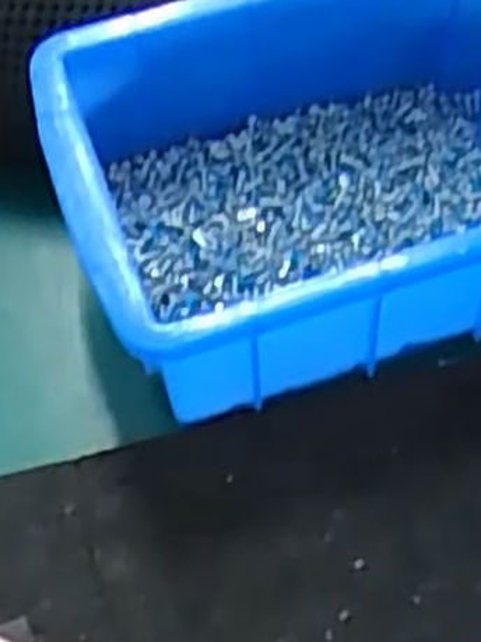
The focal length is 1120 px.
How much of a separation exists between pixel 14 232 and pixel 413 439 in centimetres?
12.8

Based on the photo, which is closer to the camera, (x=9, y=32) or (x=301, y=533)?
(x=301, y=533)

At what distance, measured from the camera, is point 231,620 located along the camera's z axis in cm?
24.6

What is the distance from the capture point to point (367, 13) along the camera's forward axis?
30.2 centimetres

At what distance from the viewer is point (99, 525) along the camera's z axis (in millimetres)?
260

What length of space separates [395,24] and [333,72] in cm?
2.2

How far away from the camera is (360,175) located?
30.9 cm

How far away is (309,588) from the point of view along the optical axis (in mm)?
248

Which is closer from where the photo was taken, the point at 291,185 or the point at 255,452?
the point at 255,452

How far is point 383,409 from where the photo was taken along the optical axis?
0.884 ft

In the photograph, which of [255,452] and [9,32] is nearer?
[255,452]

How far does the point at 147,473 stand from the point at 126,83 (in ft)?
0.326

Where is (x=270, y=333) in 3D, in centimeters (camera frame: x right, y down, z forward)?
(0.7, 0.3, 24.1)

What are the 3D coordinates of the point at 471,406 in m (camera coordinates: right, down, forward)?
(0.056, 0.021, 0.267)

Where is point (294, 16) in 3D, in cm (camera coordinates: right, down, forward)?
(1.4, -8.0, 29.2)

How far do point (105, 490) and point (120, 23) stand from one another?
0.116m

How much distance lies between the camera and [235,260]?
297mm

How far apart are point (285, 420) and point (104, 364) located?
54 millimetres

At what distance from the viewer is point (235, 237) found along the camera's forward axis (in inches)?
11.74

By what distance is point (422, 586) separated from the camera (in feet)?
0.808

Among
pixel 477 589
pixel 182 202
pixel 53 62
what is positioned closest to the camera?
pixel 477 589

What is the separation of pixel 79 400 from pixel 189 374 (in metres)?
0.052

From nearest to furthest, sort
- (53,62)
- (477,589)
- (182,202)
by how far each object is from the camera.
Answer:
(477,589) < (53,62) < (182,202)
